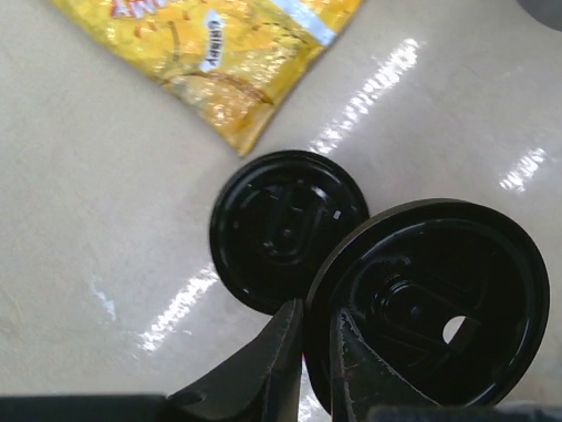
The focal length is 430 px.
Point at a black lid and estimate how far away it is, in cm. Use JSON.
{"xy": [284, 211], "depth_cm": 24.0}
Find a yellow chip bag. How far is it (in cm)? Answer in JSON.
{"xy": [228, 39], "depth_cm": 22.7}
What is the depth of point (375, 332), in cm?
16.3
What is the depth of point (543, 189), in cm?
28.0
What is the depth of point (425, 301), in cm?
16.3
